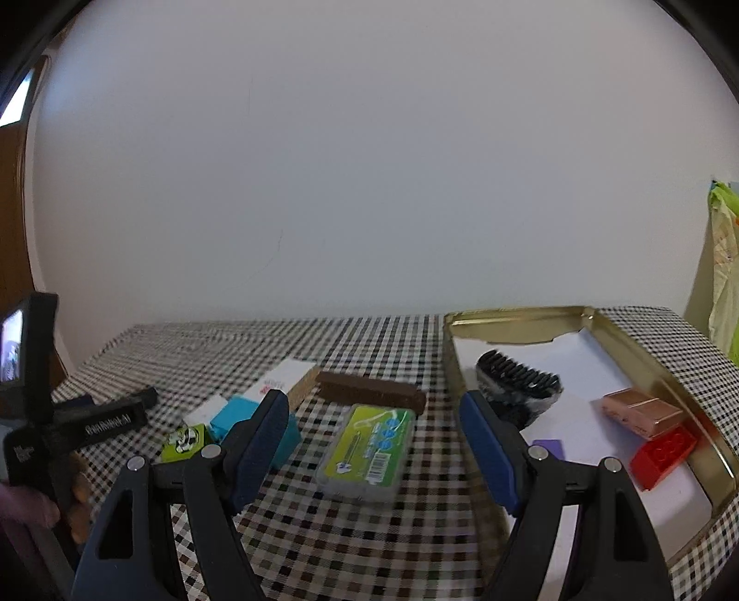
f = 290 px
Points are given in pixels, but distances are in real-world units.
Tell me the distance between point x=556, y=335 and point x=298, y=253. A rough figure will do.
It comes to 35 cm.
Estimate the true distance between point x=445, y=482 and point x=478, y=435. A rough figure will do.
Roughly 10 cm in a straight line.
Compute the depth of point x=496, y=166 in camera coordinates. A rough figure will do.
I'd say 29 cm.
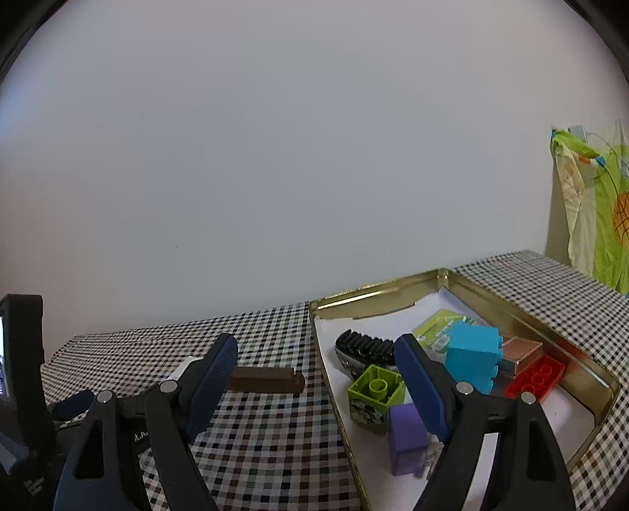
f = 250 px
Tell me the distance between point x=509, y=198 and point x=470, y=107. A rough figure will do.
It comes to 19 cm.
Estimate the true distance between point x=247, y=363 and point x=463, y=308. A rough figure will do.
Roughly 26 cm in a straight line.
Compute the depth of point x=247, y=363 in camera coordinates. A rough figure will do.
I'd say 26 cm.
